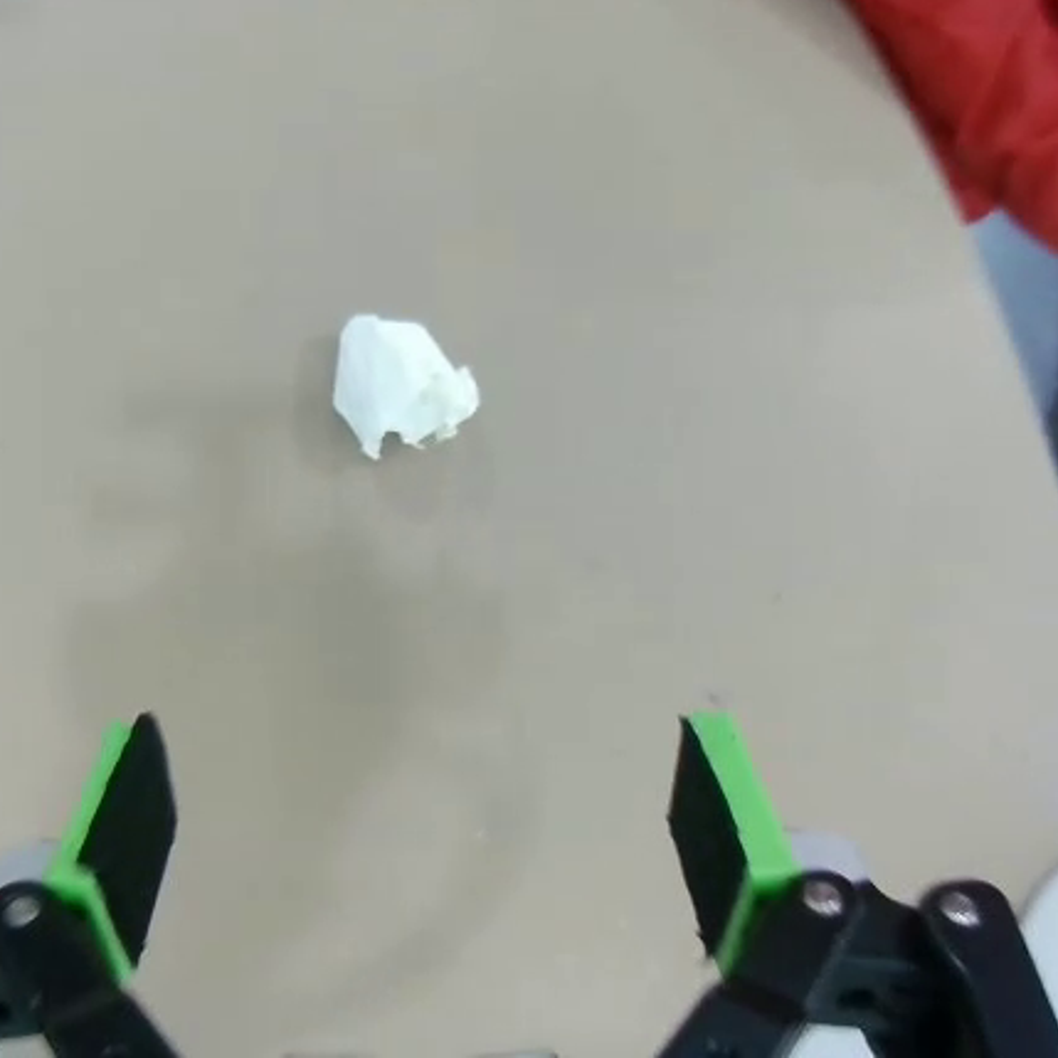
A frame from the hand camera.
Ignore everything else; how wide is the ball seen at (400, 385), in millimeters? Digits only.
55

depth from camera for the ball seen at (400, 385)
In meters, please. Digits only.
0.300

